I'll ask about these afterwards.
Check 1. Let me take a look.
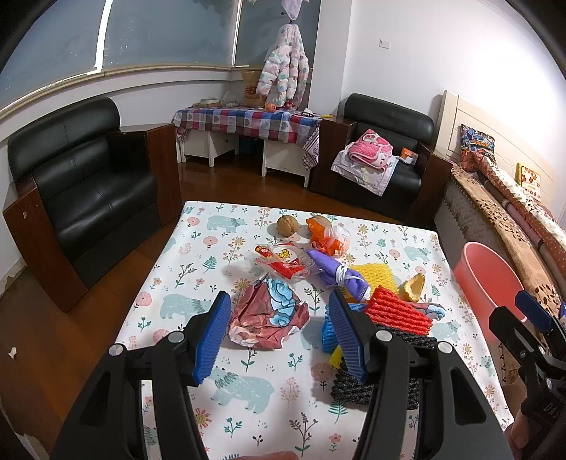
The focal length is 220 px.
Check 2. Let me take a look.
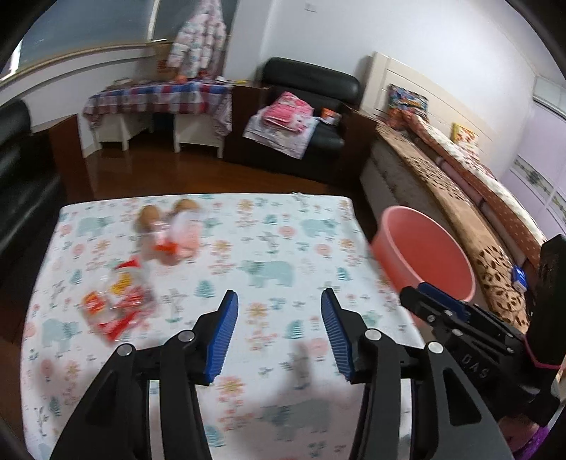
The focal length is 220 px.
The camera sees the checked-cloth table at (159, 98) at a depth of 106.8 cm.
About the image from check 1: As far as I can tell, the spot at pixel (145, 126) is 84.0 cm from the camera.
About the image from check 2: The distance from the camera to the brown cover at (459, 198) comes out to 63.3 cm.
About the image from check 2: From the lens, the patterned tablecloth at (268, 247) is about 28.8 cm away.
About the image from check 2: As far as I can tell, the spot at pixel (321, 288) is 26.0 cm from the camera.
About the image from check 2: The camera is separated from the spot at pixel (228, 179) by 127.6 cm.
